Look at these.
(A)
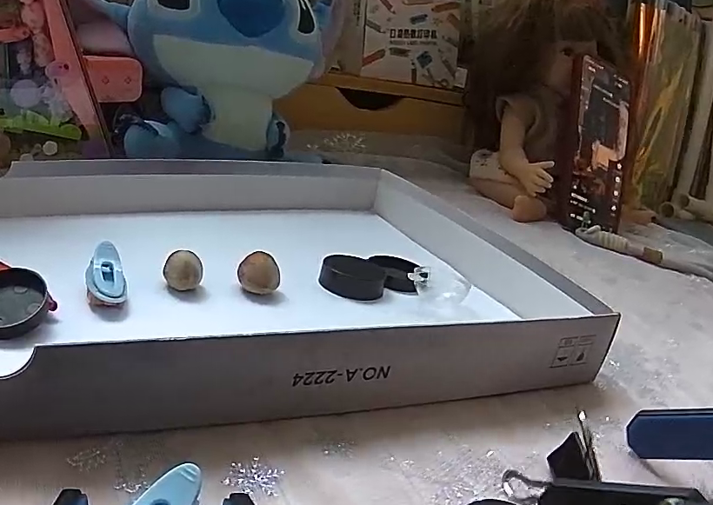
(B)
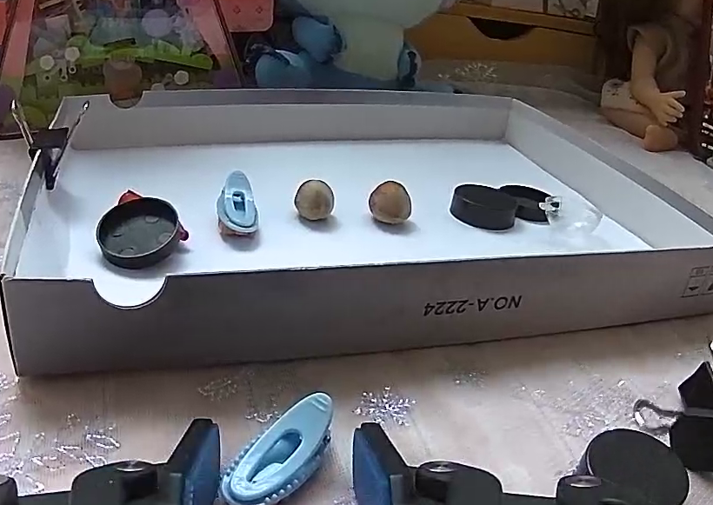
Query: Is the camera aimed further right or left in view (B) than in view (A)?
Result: Left
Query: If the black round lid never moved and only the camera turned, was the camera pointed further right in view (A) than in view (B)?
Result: Yes
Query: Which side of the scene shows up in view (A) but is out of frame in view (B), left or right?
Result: Right
